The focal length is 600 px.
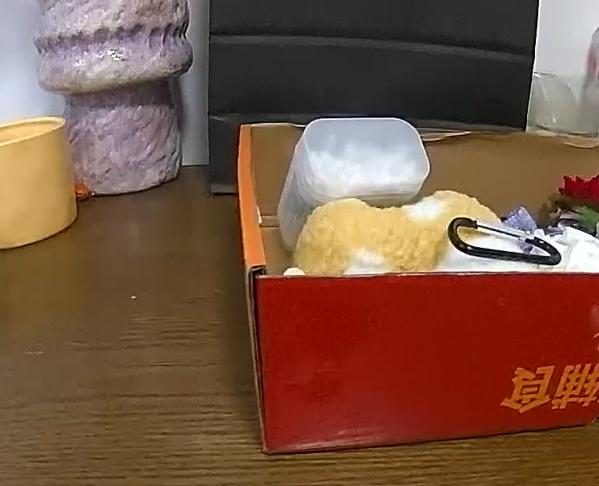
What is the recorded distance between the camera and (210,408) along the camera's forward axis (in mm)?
228

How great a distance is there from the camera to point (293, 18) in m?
0.44

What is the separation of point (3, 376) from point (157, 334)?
0.257 ft

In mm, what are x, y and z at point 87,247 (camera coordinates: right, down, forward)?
(-143, -1, 389)

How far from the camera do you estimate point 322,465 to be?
0.650 ft

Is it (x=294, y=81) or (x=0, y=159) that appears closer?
(x=0, y=159)

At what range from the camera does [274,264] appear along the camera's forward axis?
13.76 inches

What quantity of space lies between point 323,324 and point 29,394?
0.14 meters

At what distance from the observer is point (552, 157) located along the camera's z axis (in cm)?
40.4

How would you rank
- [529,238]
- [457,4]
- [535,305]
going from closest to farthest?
[535,305], [529,238], [457,4]

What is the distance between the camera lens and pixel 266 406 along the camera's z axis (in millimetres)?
191

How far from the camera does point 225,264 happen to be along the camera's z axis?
355mm

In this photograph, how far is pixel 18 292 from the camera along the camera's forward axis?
12.90 inches

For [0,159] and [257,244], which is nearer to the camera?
[257,244]

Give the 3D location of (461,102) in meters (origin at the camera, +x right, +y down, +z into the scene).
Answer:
(0.127, -0.117, 0.462)

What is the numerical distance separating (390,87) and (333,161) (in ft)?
0.62

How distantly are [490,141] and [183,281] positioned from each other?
0.23 m

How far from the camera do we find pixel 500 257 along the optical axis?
0.769 ft

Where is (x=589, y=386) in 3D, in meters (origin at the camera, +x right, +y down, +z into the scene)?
(0.109, 0.051, 0.202)

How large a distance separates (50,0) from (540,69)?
1.504 feet

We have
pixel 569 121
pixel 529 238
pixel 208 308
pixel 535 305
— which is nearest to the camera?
pixel 535 305

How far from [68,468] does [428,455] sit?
133 mm

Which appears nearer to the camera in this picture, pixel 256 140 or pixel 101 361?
pixel 101 361
